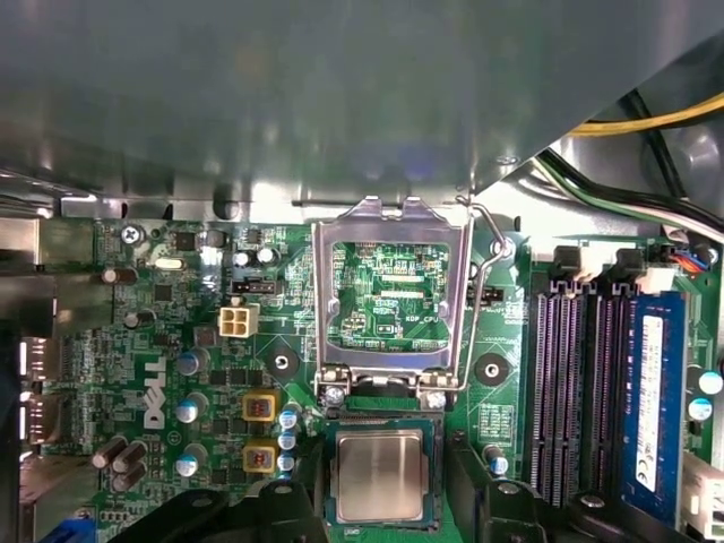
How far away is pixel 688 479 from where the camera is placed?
14.3 cm

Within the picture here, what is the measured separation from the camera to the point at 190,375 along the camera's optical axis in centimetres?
16.2

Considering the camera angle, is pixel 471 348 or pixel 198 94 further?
pixel 471 348

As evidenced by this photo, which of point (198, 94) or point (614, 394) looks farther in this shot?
point (614, 394)

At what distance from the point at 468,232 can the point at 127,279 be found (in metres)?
0.12

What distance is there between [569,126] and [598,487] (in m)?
0.14

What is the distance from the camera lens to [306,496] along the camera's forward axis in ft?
0.35

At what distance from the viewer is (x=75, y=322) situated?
142mm

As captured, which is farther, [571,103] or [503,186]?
[503,186]

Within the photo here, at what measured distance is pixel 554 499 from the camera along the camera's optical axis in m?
0.16

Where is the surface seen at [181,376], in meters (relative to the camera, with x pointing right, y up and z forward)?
(-0.066, -0.036, 0.162)

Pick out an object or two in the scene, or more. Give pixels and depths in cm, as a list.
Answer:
- memory stick (675, 396): 12.8 cm
- green motherboard (171, 341): 16.2 cm
- small square cpu (381, 476): 15.3 cm
- white printed label (651, 396): 13.8 cm

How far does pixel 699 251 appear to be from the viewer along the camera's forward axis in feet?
0.49

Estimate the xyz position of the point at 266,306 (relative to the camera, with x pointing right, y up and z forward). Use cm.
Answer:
(-3.5, -1.0, 16.1)

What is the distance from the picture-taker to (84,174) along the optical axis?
12.5 cm

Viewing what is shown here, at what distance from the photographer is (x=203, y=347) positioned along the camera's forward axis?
0.529ft

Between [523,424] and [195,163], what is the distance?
0.452ft

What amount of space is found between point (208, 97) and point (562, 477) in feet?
0.53
